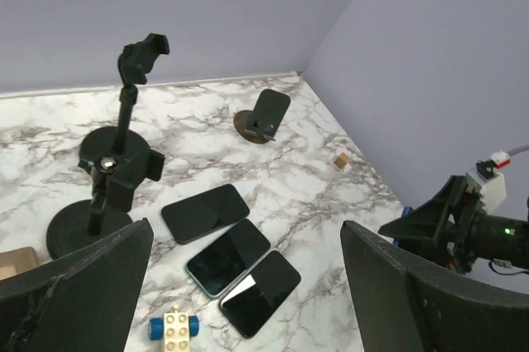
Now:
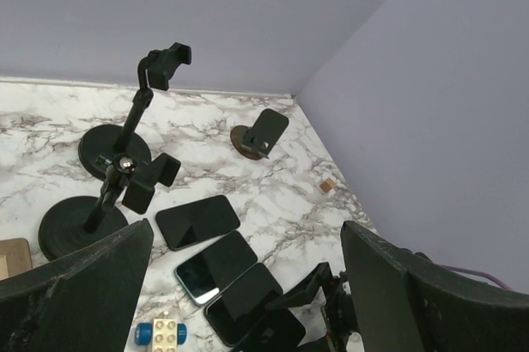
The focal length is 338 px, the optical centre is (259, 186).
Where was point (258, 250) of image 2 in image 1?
[271, 235]
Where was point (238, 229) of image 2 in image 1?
[248, 217]
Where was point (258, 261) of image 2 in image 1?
[272, 247]
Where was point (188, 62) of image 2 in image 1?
[166, 52]
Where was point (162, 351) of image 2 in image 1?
[175, 344]
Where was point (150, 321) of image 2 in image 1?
[161, 316]
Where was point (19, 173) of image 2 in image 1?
[23, 185]
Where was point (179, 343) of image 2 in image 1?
[192, 335]
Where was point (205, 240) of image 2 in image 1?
[214, 231]
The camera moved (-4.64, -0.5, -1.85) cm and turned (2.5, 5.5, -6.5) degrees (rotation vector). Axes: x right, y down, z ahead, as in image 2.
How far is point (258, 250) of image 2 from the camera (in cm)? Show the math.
In image 1: (271, 235)
Lens distortion: small
Without the rotation = (271, 235) rotated by (-2.5, -5.5, 6.5) degrees = (232, 249)
Parallax in x = 232 - 258 = -26 px
Pixels from centre = 232 - 259 = -27 px
Depth = (focal length * move right - pixels from centre * move ahead) / parallax = (338 * (-4.64) - (-27) * (-1.85)) / (-26) = (-1568.32 - 49.95) / (-26) = -1618.27 / (-26) = 62.2 cm
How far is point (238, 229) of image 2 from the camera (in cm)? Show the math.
In image 1: (248, 217)
Lens distortion: small
Without the rotation = (248, 217) rotated by (-2.5, -5.5, 6.5) degrees = (211, 229)
Parallax in x = 211 - 238 = -27 px
Pixels from centre = 211 - 259 = -48 px
Depth = (focal length * move right - pixels from centre * move ahead) / parallax = (338 * (-4.64) - (-48) * (-1.85)) / (-27) = (-1568.32 - 88.8) / (-27) = -1657.12 / (-27) = 61.4 cm
